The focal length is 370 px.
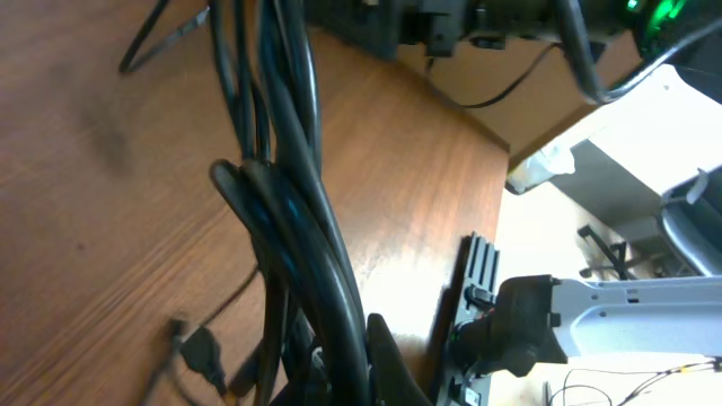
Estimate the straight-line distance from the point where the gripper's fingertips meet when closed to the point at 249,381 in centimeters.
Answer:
31.9

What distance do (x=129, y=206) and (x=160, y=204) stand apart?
0.101ft

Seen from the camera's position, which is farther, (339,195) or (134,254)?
(339,195)

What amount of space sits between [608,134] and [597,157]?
0.573ft

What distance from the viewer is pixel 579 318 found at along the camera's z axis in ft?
1.103

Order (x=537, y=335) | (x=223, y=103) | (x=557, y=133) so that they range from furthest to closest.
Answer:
1. (x=557, y=133)
2. (x=223, y=103)
3. (x=537, y=335)

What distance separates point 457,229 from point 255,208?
576mm

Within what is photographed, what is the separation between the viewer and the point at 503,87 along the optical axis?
2.561 feet

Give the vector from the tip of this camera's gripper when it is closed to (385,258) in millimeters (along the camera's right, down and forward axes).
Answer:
(34, 44, 423)

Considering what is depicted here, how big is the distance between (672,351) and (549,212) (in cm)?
243.2

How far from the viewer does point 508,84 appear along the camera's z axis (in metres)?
0.772

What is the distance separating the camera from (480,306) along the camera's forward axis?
0.516 metres

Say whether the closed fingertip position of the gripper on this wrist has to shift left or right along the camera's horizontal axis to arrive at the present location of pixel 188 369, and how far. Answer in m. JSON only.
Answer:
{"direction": "left", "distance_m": 0.162}

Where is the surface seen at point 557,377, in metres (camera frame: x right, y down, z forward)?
(0.825, 0.730, 1.527)

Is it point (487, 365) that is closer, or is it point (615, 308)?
point (615, 308)

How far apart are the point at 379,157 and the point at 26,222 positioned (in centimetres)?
45.8

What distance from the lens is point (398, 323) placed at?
475mm

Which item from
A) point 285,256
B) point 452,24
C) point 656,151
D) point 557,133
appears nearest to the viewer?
point 285,256

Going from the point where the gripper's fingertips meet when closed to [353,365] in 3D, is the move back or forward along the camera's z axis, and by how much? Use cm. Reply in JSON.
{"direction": "back", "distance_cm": 2.5}

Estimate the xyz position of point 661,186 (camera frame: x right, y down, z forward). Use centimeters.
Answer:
(192.9, -11.0, 233.1)

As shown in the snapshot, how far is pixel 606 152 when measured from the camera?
239.1 cm

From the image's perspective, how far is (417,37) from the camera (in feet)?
0.579

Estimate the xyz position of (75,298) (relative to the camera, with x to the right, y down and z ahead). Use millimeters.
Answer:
(-262, 86, 331)

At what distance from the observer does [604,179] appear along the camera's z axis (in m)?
2.500

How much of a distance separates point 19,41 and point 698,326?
752mm

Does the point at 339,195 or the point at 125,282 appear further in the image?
the point at 339,195

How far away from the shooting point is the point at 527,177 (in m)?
2.411
